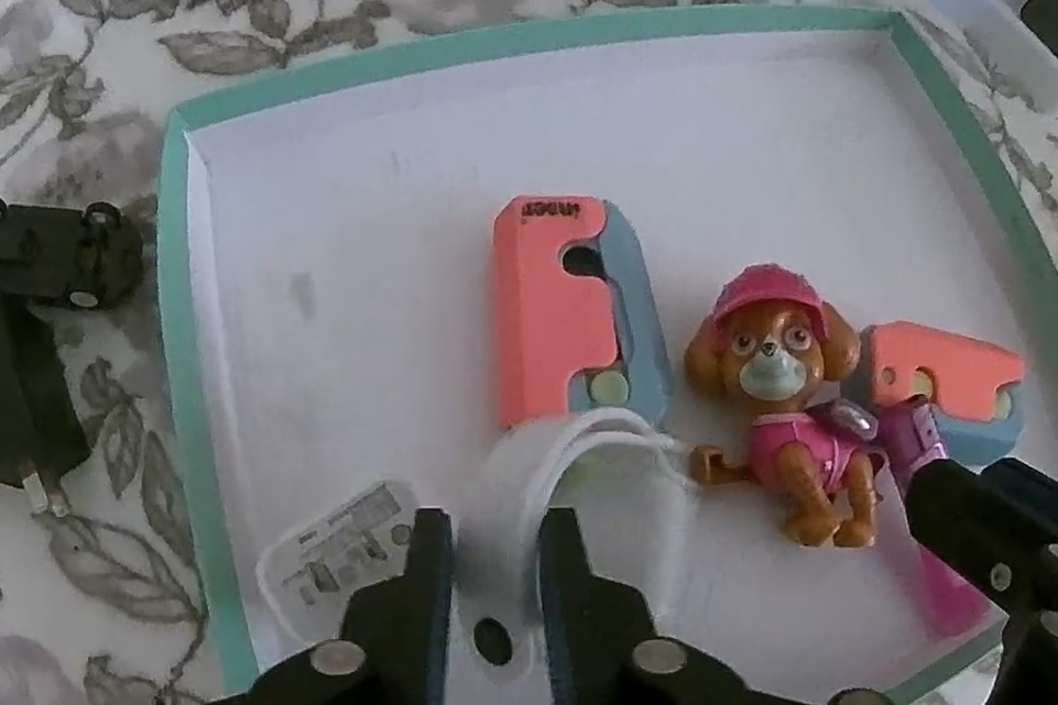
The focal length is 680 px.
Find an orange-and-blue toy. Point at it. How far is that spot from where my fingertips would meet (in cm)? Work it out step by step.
Where the fingertips would meet: at (487, 533), depth ≈ 13.1 cm
Orange-and-blue toy: at (574, 308), depth ≈ 18.0 cm
Forward = object depth - fingertip depth = 18.0 - 13.1 = 4.9 cm
Right of the fingertips ≈ 2.3 cm
Down from the fingertips ≈ -4.8 cm
Distance = sqrt(forward^2 + right^2 + down^2) = sqrt(4.9^2 + 2.3^2 + (-4.8)^2) = 7.2 cm
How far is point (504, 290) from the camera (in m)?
0.186
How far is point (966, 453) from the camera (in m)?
0.176
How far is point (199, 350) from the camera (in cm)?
18.4
